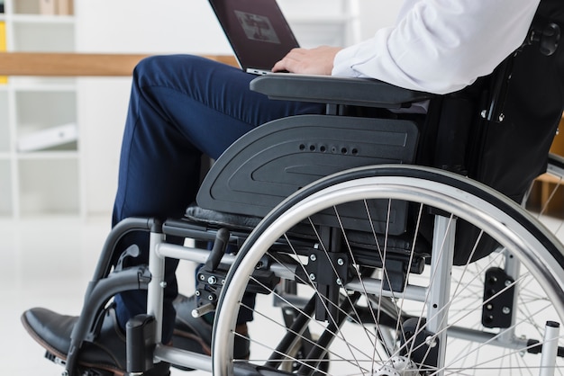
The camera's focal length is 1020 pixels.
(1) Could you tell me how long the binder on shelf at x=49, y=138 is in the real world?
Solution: It's 0.26 metres long.
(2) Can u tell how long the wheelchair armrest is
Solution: About 0.25 metres.
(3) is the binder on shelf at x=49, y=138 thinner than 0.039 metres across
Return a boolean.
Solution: False
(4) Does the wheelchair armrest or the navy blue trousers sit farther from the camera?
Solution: The navy blue trousers, I'd say.
